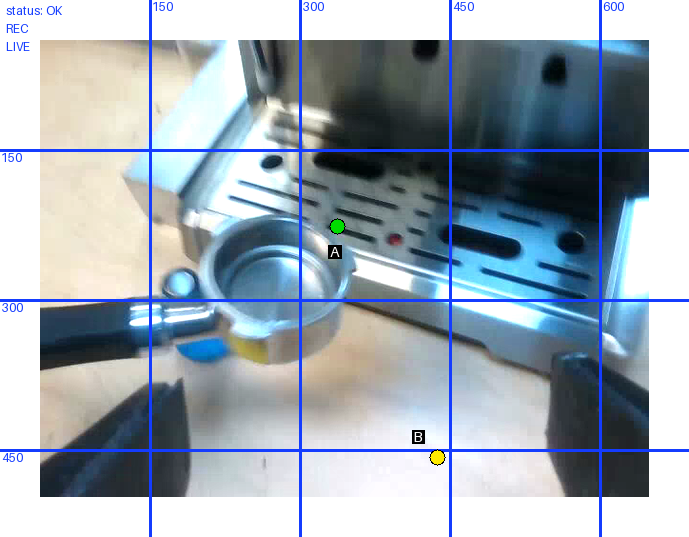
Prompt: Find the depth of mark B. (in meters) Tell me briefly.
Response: Looks like 0.374 m.

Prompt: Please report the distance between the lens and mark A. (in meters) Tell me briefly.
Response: Maybe 0.406 m.

